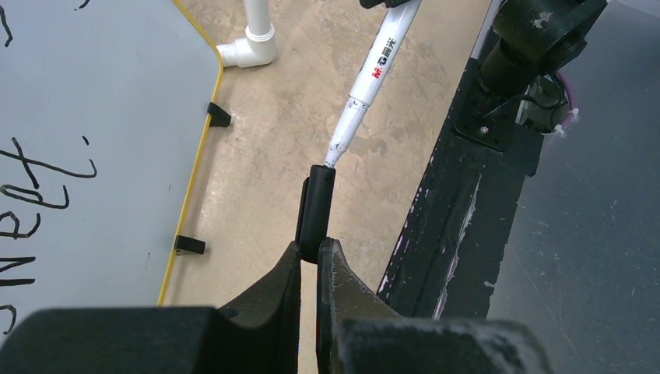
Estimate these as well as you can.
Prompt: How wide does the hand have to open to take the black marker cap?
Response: 0.5 in

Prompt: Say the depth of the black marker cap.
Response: 5.6 in

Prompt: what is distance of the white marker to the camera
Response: 5.0 in

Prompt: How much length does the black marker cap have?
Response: 1.6 in

